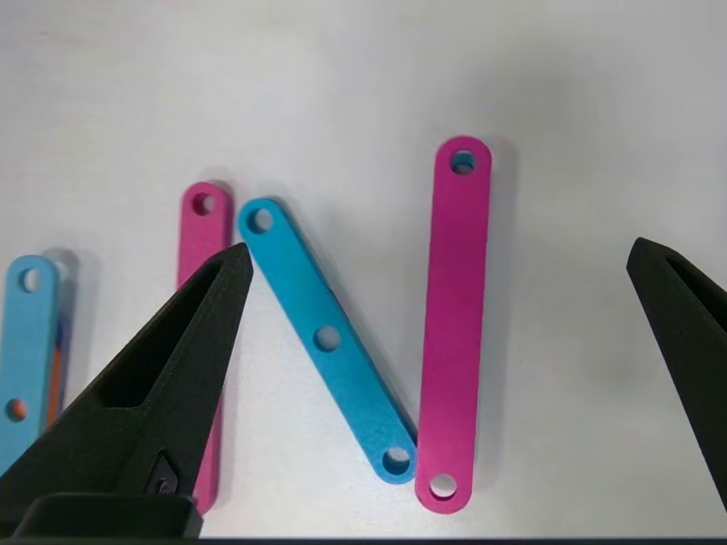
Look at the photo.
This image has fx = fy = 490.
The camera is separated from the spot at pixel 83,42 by 21.2 cm.
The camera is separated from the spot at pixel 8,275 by 19.9 cm.
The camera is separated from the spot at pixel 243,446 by 19.2 cm.
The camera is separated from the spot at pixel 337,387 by 17.9 cm.
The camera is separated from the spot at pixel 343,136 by 19.0 cm.
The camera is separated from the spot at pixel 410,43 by 18.7 cm.
